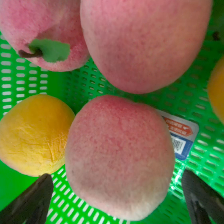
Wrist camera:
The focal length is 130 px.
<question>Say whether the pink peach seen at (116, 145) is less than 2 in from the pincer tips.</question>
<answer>yes</answer>
